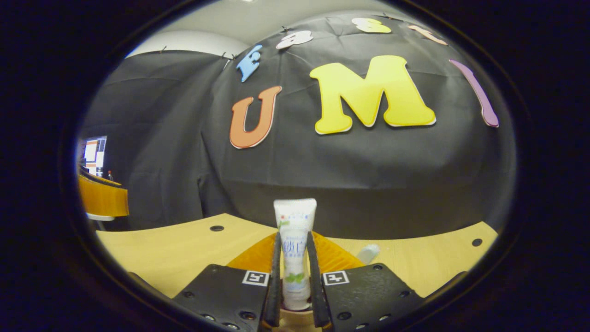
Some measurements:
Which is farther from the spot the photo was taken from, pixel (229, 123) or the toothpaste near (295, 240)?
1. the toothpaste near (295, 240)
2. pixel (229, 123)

2. pixel (229, 123)

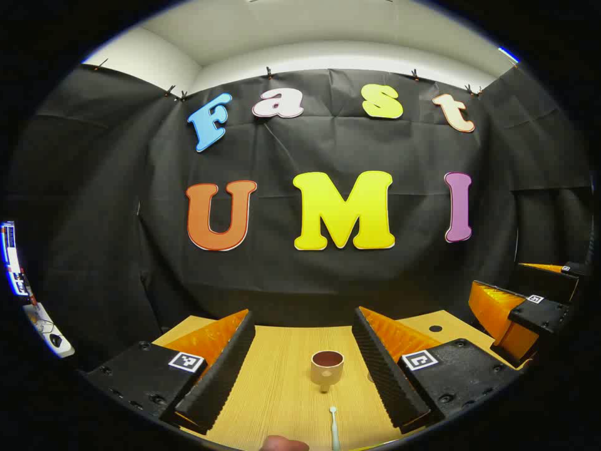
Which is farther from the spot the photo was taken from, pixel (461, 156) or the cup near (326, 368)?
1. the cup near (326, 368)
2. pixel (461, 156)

2. pixel (461, 156)

